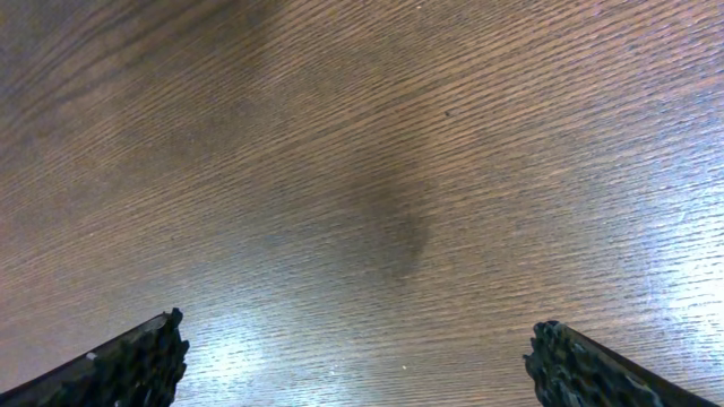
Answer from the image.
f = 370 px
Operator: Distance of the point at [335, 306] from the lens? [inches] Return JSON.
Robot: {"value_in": 6.9}
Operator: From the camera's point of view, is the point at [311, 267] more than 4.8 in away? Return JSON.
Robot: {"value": true}
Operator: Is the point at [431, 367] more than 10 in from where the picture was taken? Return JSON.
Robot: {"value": false}
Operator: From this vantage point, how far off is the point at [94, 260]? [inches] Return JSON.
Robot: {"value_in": 8.9}
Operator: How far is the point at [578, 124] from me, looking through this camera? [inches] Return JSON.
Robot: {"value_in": 5.1}
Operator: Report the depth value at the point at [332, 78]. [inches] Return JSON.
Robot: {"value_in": 6.1}
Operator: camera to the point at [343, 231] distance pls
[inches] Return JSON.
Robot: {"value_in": 6.6}
